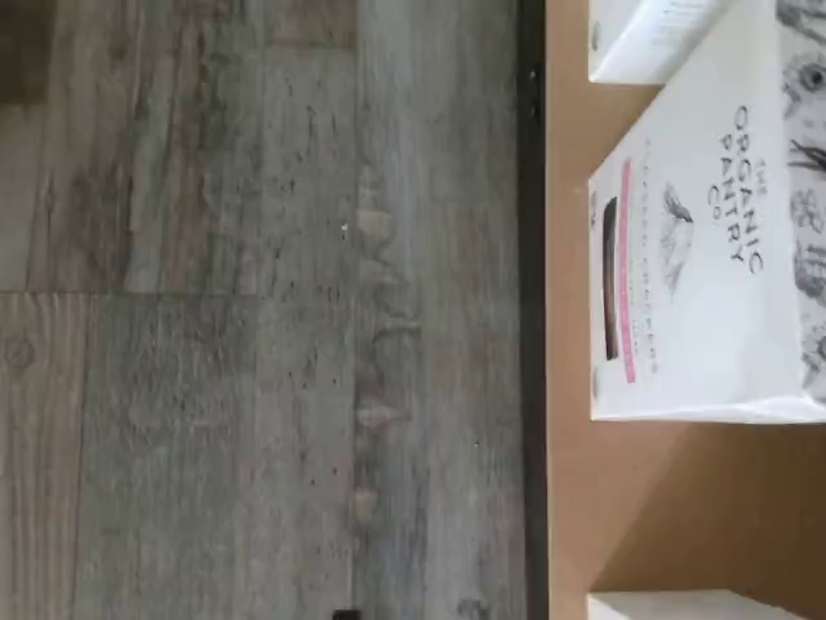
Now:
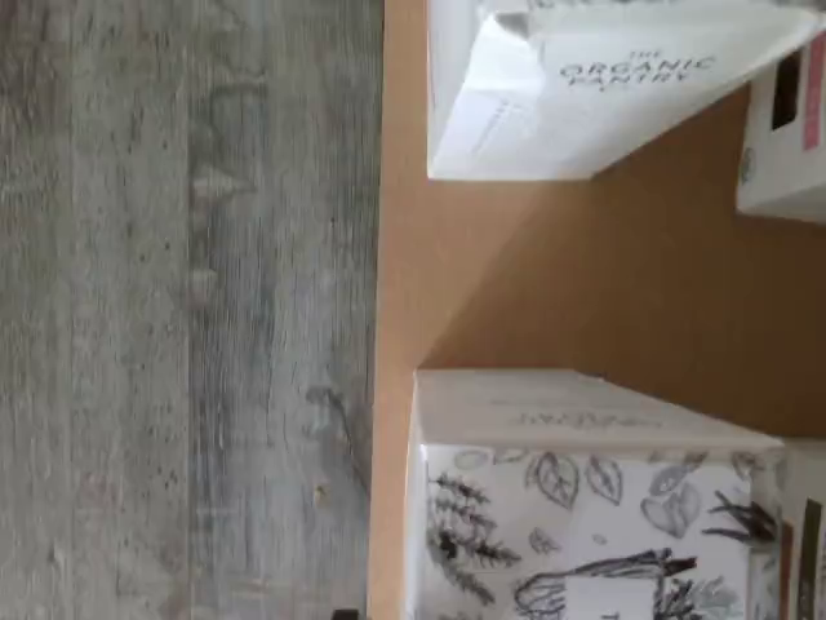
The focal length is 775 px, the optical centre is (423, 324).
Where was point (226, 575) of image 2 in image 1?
out of view
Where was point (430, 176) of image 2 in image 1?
[593, 418]
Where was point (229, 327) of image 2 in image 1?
[388, 544]
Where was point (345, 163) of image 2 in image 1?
[487, 393]
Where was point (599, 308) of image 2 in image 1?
[746, 533]
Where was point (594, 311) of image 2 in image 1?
[742, 536]
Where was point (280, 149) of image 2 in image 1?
[432, 382]
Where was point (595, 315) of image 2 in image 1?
[743, 540]
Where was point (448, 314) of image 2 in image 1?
[615, 541]
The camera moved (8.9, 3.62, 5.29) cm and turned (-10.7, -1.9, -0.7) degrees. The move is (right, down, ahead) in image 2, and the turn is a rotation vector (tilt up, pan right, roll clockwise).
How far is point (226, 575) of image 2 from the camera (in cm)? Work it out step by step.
Match in image 1: out of view, so can't triangulate
Depth by eye ≈ 38.4 cm
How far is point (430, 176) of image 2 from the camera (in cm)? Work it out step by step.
Match in image 1: (593, 418)
Lens distortion: small
Without the rotation = (593, 418) rotated by (10.7, 1.9, 0.7) degrees = (619, 275)
Disparity in x = 619 - 430 = 189 px
Pixels from centre = 619 - 423 = 196 px
Depth = (focal length · move right - pixels from centre · move ahead) / disparity = (775 · 8.9 - 196 · 5.29) / 189 = (6897.5 - 1036.84) / 189 = 5860.66 / 189 = 31.0 cm
